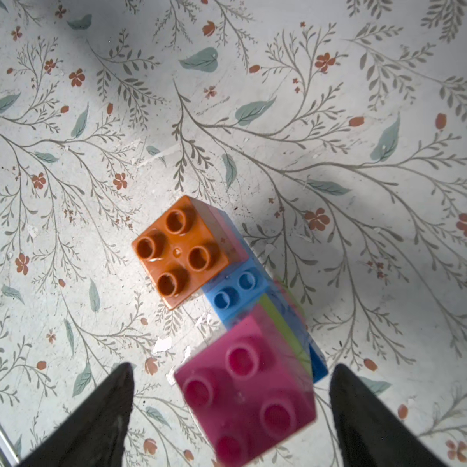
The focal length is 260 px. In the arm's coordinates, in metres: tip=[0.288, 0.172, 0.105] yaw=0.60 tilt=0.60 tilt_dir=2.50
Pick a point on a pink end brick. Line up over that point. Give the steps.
Pink end brick: at (246, 383)
Spot straight below the gripper: (235, 377)
Offset right in the image ~ 0.008 m
Offset up in the image ~ 0.008 m (as if seen from straight overhead; perspective puts the point's pixel below the landing spot)
Image right, in the arm's axes = (cos(yaw), sin(yaw)) = (cos(0.60), sin(0.60)) = (0.825, 0.565)
Image up, in the arm's axes = (-sin(yaw), cos(yaw)) = (-0.565, 0.825)
Move = offset right * image right + offset up * image up = 0.008 * (0.825, 0.565) + 0.008 * (-0.565, 0.825) = (0.002, 0.011) m
Target = tip + move = (0.288, 0.172) + (0.002, 0.011) = (0.290, 0.183) m
Distance to move = sqrt(0.002**2 + 0.011**2) = 0.011 m
Lined up to begin with (within 0.02 m)? 0.011 < 0.02, so yes
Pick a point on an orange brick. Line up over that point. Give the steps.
Orange brick: at (183, 248)
Spot straight below the gripper: (235, 377)
Offset right in the image ~ -0.020 m
Offset up in the image ~ 0.043 m
Image right, in the arm's axes = (cos(yaw), sin(yaw)) = (cos(0.60), sin(0.60)) = (0.825, 0.565)
Image up, in the arm's axes = (-sin(yaw), cos(yaw)) = (-0.565, 0.825)
Move = offset right * image right + offset up * image up = -0.020 * (0.825, 0.565) + 0.043 * (-0.565, 0.825) = (-0.041, 0.024) m
Target = tip + move = (0.288, 0.172) + (-0.041, 0.024) = (0.247, 0.196) m
Distance to move = sqrt((-0.041)**2 + 0.024**2) = 0.048 m
Lined up to begin with (within 0.02 m)? 0.048 >= 0.02, so no
